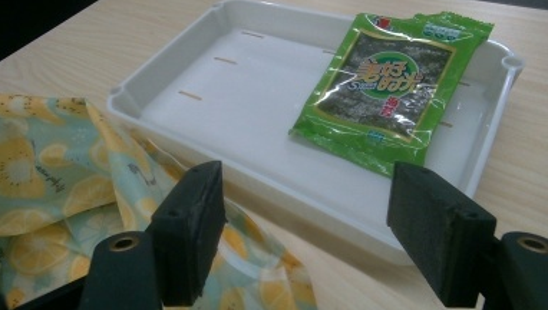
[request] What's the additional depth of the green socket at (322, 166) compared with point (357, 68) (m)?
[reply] I don't see any green socket in this image.
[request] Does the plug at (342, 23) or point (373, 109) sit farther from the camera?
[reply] I don't see a plug.
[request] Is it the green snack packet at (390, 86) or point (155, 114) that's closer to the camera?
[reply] the green snack packet at (390, 86)
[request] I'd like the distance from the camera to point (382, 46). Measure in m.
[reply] 0.274 metres
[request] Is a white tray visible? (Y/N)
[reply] Y
